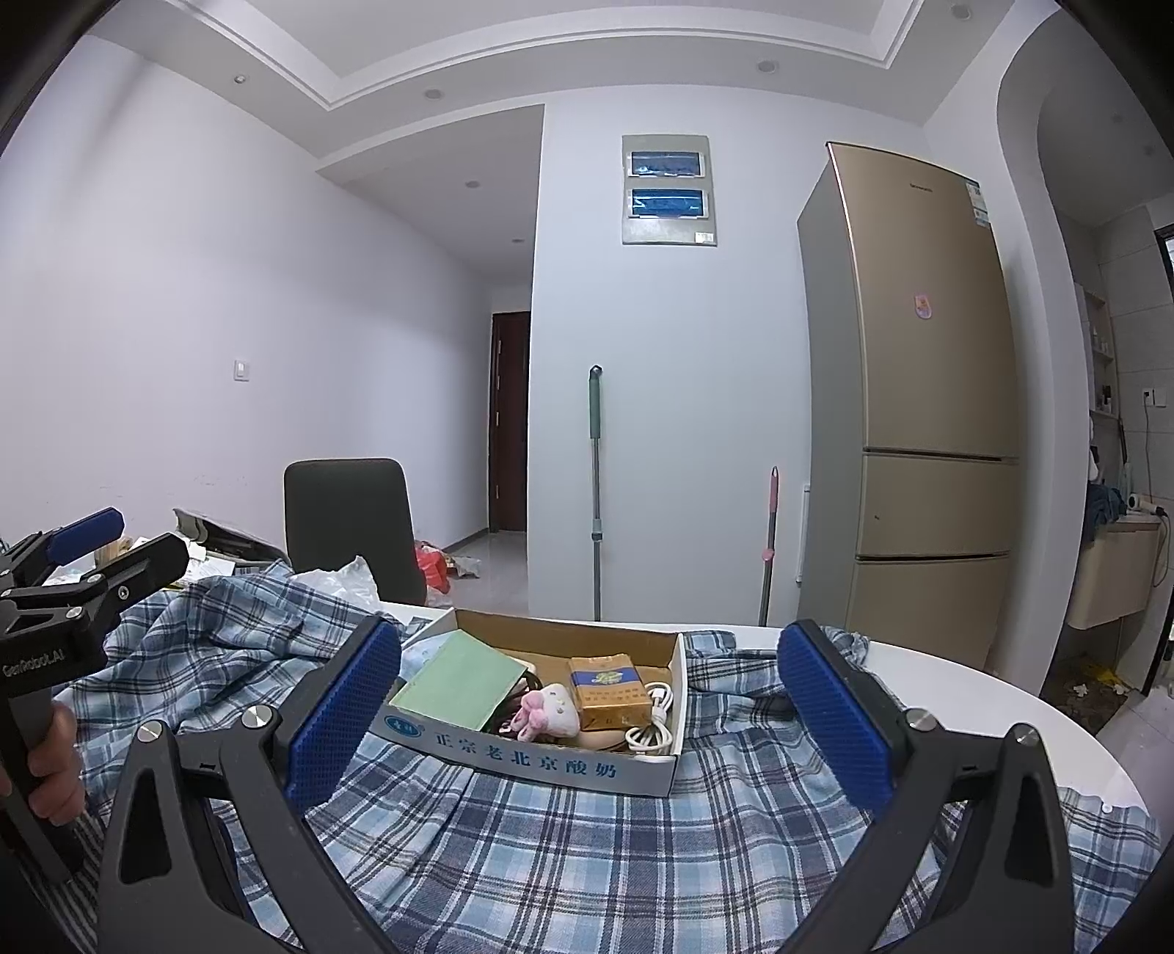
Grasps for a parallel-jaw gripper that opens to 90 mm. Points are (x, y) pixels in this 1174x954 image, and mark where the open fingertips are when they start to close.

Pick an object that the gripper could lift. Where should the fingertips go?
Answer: [[493, 721], [593, 702]]

